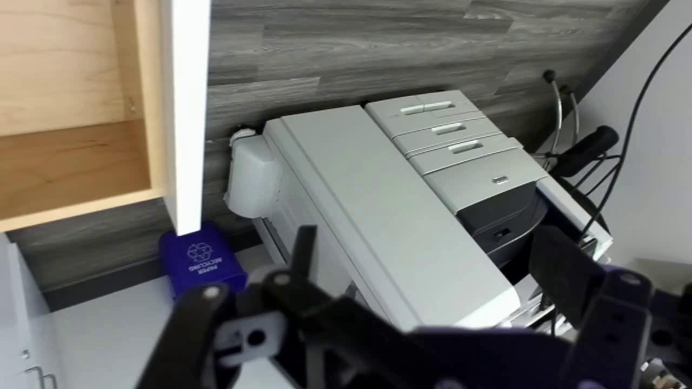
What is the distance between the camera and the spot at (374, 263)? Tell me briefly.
Roughly 1.05 m from the viewpoint.
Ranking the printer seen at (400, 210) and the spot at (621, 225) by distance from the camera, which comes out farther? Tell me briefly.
The spot at (621, 225).
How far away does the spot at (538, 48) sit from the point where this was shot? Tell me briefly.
Roughly 2.13 m from the viewpoint.
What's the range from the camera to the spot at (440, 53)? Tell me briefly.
That's 1.71 m.
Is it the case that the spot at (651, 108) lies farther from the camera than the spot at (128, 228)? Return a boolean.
True
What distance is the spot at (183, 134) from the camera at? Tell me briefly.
It's about 0.26 m away.
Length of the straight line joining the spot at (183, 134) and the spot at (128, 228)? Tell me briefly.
Estimated: 1.33 m.
